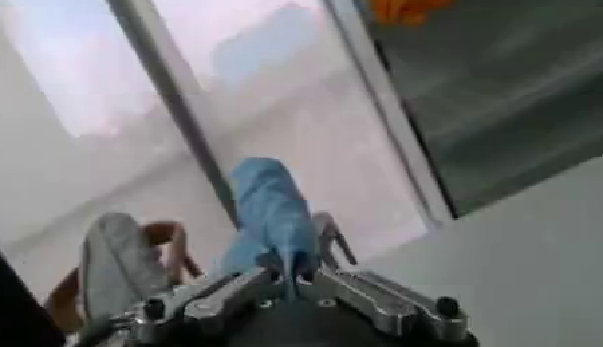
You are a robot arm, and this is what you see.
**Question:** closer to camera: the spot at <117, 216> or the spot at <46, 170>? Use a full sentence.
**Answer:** Looking at the spot at <117, 216> and the spot at <46, 170>, the camera sits closer to the spot at <117, 216>.

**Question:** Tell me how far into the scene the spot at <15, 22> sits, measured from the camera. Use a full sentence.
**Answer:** The depth of the spot at <15, 22> is 1.6 m.

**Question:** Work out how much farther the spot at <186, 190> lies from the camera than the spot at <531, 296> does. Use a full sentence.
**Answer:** Taking the spot at <531, 296> as the reference, the spot at <186, 190> is farther away by 1.4 m.

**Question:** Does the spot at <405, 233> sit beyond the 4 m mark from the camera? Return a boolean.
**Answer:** False

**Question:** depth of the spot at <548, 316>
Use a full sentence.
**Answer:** The camera sees the spot at <548, 316> at a depth of 0.4 m.

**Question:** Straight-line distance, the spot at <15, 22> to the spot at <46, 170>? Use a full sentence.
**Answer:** Taking depth into account, the spot at <15, 22> and the spot at <46, 170> are 0.6 m apart.

